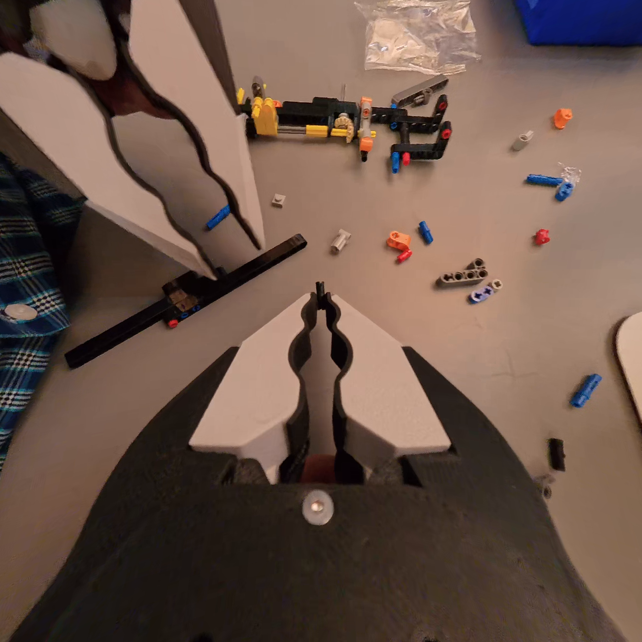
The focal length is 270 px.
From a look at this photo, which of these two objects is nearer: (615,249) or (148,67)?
(148,67)

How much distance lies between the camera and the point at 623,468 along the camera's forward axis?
0.147m

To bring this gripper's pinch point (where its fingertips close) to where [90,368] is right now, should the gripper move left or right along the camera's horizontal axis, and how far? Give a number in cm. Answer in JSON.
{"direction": "left", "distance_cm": 13.8}

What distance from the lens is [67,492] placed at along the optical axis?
0.463 ft

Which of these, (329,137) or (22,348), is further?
(329,137)

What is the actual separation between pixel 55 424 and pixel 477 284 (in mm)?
269

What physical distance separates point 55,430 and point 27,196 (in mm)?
152

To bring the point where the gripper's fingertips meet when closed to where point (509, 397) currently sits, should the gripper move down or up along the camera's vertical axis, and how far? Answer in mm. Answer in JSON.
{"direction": "down", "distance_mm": 60}

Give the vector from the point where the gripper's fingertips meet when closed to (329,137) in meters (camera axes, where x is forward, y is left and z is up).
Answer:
(0.062, -0.007, 0.132)

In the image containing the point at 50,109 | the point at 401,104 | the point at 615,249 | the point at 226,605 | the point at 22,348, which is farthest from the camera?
the point at 401,104

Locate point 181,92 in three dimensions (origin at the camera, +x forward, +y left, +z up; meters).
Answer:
(0.107, 0.055, 0.091)

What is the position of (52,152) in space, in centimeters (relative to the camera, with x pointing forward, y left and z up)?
(9.7, 9.7, 6.1)

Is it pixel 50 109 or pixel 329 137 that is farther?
pixel 329 137

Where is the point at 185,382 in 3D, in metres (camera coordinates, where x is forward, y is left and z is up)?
(0.159, 0.080, -0.036)

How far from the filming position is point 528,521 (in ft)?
0.168

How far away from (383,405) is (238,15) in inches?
15.35

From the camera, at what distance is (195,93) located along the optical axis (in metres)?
0.109

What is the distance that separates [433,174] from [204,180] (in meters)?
0.176

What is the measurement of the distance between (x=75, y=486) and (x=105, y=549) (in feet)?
0.459

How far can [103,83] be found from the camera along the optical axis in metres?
0.125

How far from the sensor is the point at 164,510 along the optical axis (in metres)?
0.052

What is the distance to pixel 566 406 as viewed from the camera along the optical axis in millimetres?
157

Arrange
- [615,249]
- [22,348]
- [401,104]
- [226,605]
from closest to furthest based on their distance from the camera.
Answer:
[226,605]
[22,348]
[615,249]
[401,104]

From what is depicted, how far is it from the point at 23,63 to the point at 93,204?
42 mm

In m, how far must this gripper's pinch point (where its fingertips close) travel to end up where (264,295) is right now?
0.045

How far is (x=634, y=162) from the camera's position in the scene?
213 millimetres

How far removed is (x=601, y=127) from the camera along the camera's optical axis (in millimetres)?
224
